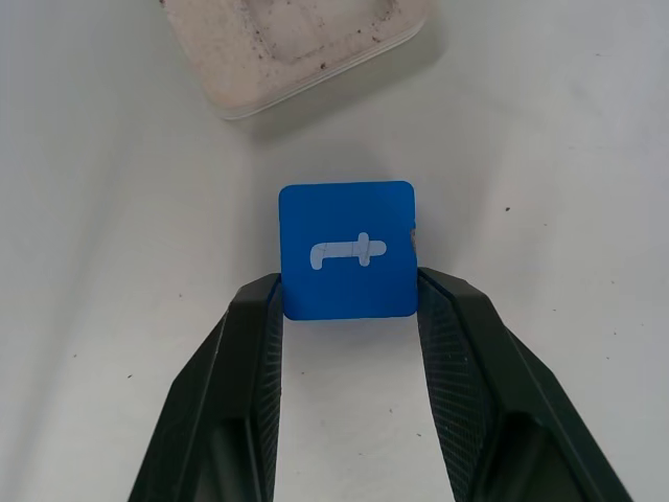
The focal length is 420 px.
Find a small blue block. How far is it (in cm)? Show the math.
Location: (349, 267)
Opposite edges: (346, 183), (350, 318)
Size in the image = sqrt((350 - 346)^2 + (318 - 183)^2) = 135 px
True size ≈ 3.0 cm
Depth = focal length * true size / size in the image = 420 * 3.0 / 135 = 9.3 cm
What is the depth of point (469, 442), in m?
0.066
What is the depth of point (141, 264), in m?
0.111
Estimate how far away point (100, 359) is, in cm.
11.1
